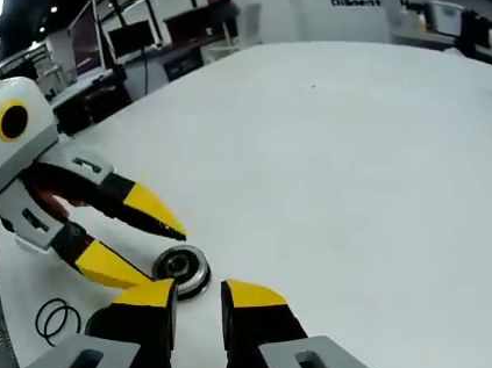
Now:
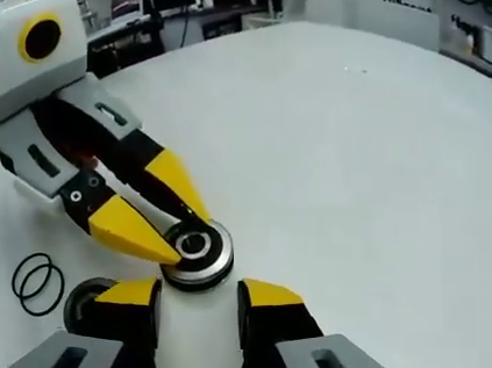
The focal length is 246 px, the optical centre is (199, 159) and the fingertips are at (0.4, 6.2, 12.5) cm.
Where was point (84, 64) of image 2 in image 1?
[54, 130]
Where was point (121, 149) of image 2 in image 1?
[101, 191]
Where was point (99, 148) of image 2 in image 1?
[84, 194]
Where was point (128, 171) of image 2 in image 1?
[112, 207]
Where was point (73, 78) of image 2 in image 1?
[49, 144]
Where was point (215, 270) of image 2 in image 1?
[194, 282]
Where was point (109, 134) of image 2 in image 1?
[89, 181]
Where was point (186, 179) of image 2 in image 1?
[159, 204]
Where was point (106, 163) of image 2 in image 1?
[93, 204]
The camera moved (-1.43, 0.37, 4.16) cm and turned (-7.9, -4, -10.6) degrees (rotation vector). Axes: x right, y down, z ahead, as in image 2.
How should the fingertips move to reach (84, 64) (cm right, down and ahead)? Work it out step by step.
In image 1: (54, 130)
Lens distortion: too large to triangulate
Estimated depth: about 14.0 cm
Right of the camera: about -7.6 cm
Down from the camera: about -6.3 cm
From the fingertips = (right, down, depth) - fingertips = (-7.6, -6.3, 14.0) - (0.4, 6.2, 12.5) = (-8.0, -12.5, 1.5) cm
Would the fingertips close on that exact spot? no
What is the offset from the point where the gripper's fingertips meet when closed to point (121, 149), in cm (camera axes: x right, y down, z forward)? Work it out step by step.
In image 1: (101, 191)
Lens distortion: small
Corrected for the turn = (101, 191) rotated by (7.9, 4, 10.6) degrees = (120, 140)
Disparity in y = 140 - 149 = -9 px, too small to triangulate
Estimated depth: about 13.3 cm
Right of the camera: about -4.4 cm
Down from the camera: about -0.6 cm
From the fingertips = (right, down, depth) - fingertips = (-4.4, -0.6, 13.3) - (0.4, 6.2, 12.5) = (-4.8, -6.8, 0.8) cm
Would the fingertips close on that exact spot? no
